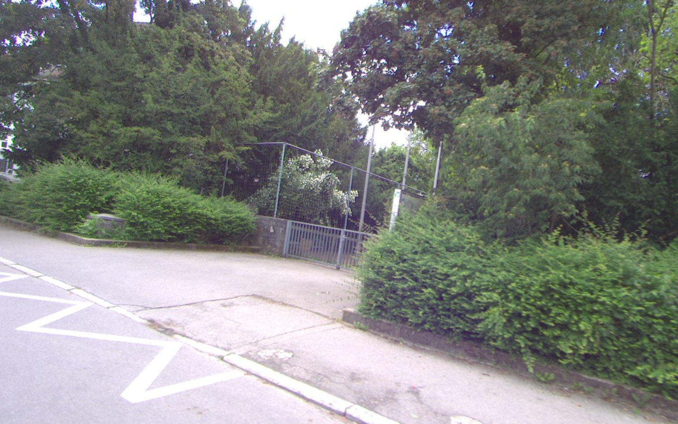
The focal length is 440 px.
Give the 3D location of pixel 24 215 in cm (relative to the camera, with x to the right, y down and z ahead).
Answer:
(-796, 9, 1174)

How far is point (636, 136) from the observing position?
20.0 ft

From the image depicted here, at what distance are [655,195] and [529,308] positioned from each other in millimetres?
3249

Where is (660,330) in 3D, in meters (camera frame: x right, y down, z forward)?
(3.04, 1.07, 3.89)

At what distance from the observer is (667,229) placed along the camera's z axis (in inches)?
248

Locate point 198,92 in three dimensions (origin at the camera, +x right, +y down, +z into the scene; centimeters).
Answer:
(-426, -352, 1374)

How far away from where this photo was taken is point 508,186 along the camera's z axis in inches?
230

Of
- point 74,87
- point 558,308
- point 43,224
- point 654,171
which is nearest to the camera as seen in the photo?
point 558,308

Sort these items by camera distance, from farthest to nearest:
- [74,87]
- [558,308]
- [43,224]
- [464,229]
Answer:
[74,87]
[43,224]
[464,229]
[558,308]

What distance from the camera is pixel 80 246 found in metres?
10.1

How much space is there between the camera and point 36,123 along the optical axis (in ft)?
42.4

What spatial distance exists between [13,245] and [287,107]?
33.0 feet

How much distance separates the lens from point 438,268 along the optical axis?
205 inches

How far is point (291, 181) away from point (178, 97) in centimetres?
442

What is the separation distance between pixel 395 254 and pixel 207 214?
25.1ft

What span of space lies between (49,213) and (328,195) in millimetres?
8638

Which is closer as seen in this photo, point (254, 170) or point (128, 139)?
point (128, 139)

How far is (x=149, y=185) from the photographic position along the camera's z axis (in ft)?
38.8

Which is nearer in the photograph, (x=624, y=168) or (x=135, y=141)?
(x=624, y=168)

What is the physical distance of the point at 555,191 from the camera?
524 centimetres

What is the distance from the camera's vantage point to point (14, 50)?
15.0 m

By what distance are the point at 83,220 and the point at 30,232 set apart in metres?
1.70
